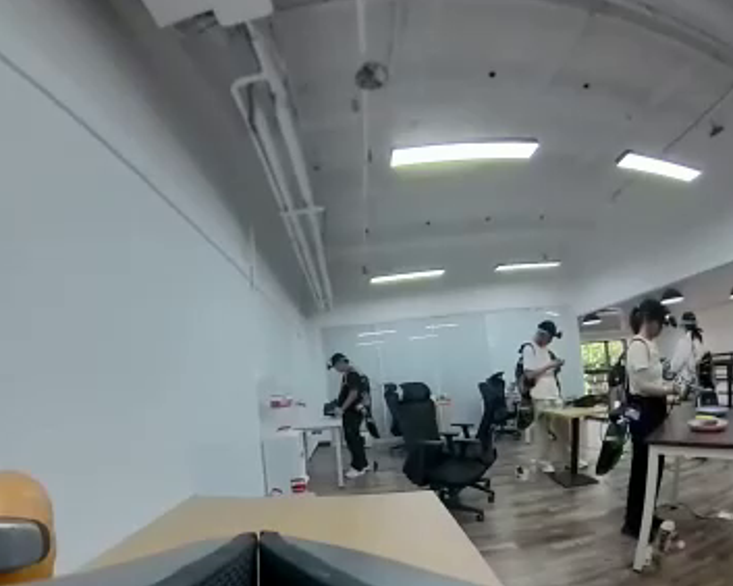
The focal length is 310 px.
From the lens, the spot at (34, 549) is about 0.06 metres away.
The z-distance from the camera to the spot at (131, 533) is 0.57 metres.
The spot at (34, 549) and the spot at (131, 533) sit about 0.93 metres from each other.
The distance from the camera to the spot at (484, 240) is 5.60 metres.
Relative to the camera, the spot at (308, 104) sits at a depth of 2.55 metres.
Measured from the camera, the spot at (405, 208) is 4.62 metres away.
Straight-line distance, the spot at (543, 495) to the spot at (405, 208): 3.75 metres.
